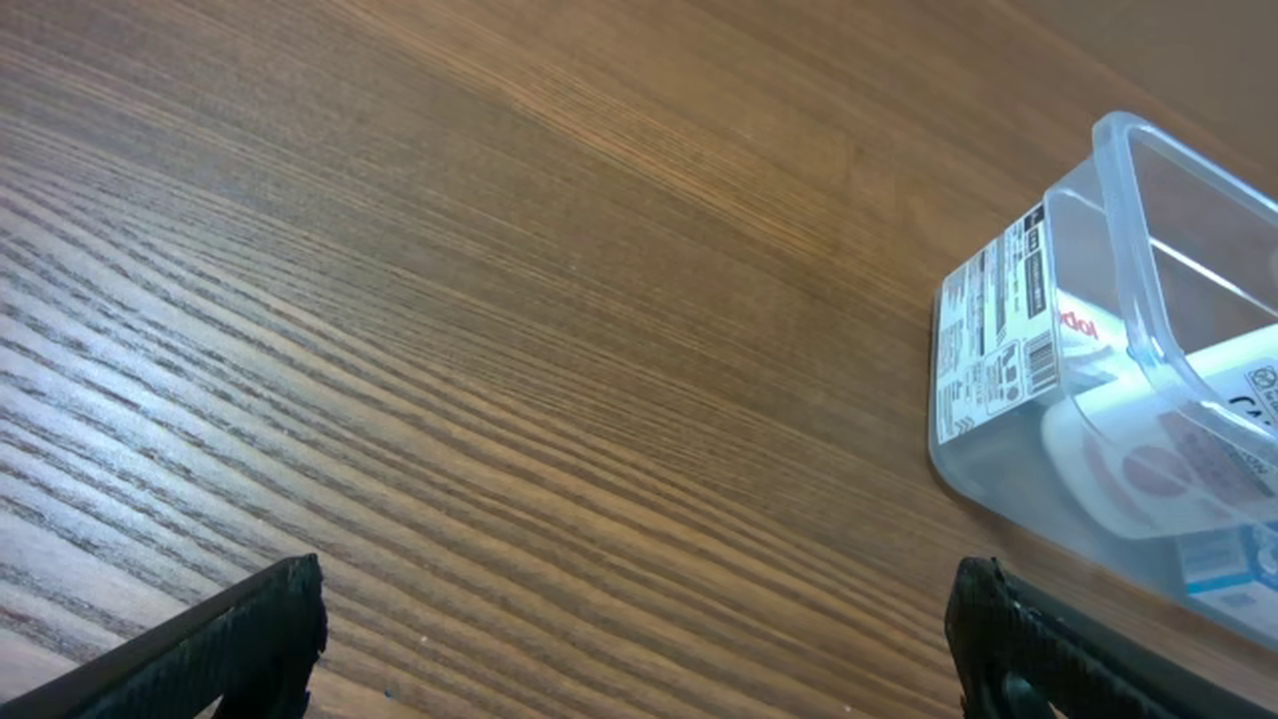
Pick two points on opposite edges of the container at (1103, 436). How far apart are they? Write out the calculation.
True span ≈ 17.4 cm
Opposite edges: (1103, 118), (1103, 564)
Span in the image = 564 - 118 = 446 px
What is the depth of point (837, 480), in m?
0.239
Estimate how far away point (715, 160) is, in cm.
29.6
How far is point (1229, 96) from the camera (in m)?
0.533
